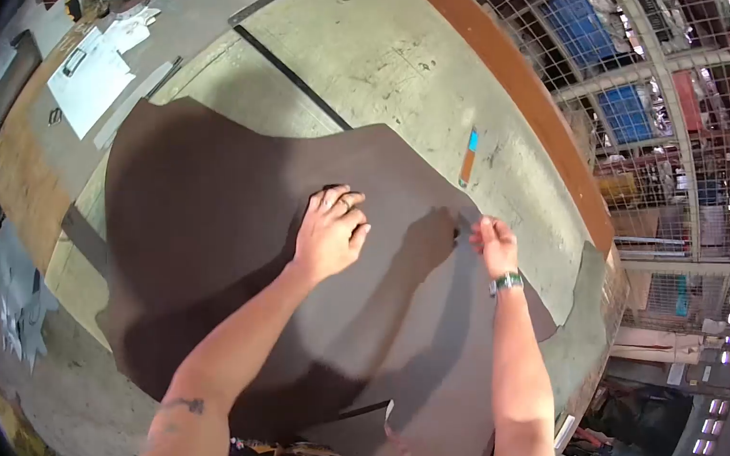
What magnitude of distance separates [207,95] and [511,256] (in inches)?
22.63

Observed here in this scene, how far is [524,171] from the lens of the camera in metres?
0.707

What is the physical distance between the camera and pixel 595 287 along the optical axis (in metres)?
0.939

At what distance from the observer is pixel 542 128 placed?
80.7 cm

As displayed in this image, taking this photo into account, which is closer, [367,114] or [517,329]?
[517,329]

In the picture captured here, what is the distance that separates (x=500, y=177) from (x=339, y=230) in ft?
1.505

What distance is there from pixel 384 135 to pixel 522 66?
622 mm

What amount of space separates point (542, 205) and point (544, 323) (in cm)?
36.4

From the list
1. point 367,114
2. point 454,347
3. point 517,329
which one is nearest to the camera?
point 517,329

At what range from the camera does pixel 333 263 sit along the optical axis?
43.5 centimetres

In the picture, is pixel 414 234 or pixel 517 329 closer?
pixel 517 329

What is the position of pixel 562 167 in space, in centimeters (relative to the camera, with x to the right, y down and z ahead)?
(69.4, -22.1, 85.7)

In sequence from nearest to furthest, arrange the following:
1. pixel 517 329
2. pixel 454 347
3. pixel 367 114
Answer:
pixel 517 329
pixel 367 114
pixel 454 347

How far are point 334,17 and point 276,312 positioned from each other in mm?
559

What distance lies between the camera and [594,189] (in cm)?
96.1

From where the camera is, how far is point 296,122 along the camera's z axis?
46.2cm

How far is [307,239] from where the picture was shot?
0.437m

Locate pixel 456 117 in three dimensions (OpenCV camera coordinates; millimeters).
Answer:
(205, -256, 617)

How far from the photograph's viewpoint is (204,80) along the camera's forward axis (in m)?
0.394

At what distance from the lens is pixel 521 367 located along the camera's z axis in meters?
0.328

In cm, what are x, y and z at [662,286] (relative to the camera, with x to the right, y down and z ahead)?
(182.3, 37.5, 108.2)

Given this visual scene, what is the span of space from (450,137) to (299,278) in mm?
433
